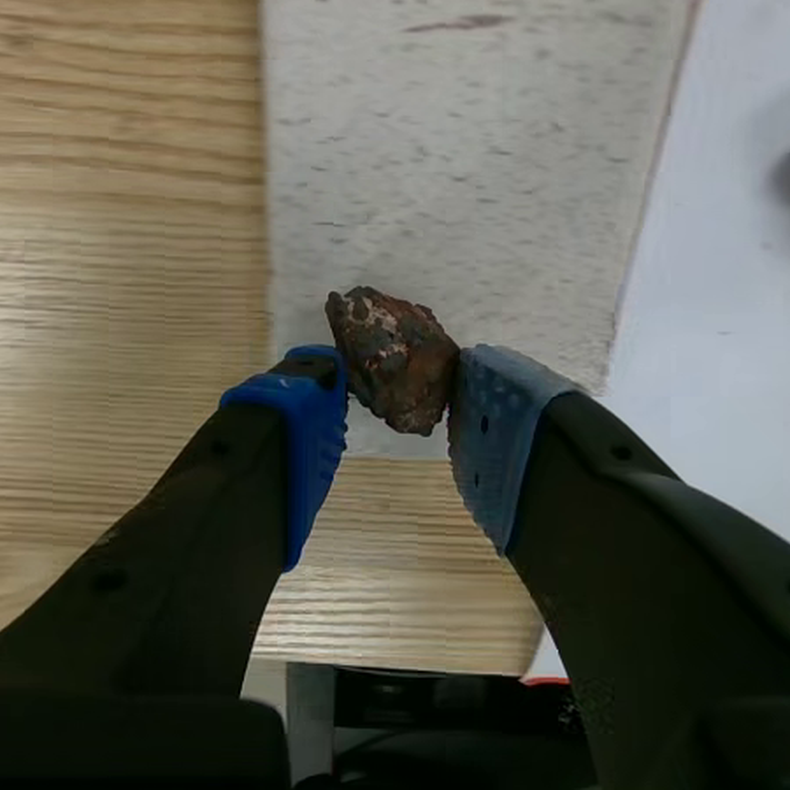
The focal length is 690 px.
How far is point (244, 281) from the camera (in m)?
0.13
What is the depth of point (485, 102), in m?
0.10
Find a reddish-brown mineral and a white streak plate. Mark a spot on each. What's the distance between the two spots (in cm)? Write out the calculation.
Reddish-brown mineral: at (390, 357), depth ≈ 12.7 cm
White streak plate: at (474, 158), depth ≈ 10.7 cm
Gap in the image plane ≈ 3.2 cm
Depth gap = 12.7 - 10.7 = 2.0 cm
Distance = √(gap in the image plane² + depth gap²) = √(3.2² + 2.0²) = 3.8 cm
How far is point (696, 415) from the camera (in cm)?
13.8
